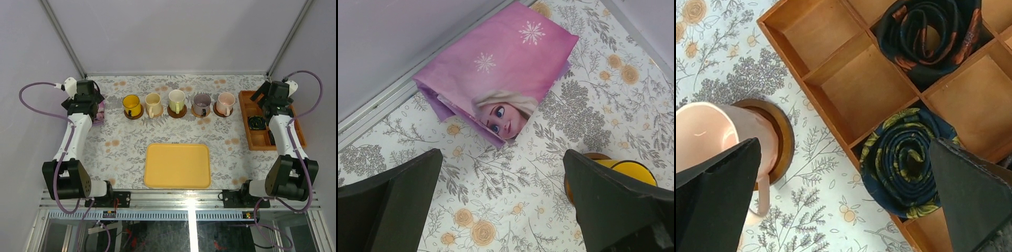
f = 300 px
**what is distance of the pink cup seen at (698, 136) to the camera
A rough figure will do.**
13 inches

**How far is the orange wooden compartment tray seen at (863, 90) in front of your fingers, counting only the gripper's forward direction? A rough figure will do.**
6 inches

**Tell me which way, left or right, the TCP should go for the pink cup seen at (698, 136).**
left

**Tell me which way, left or right, the TCP should go for the orange wooden compartment tray seen at (863, 90).**
right

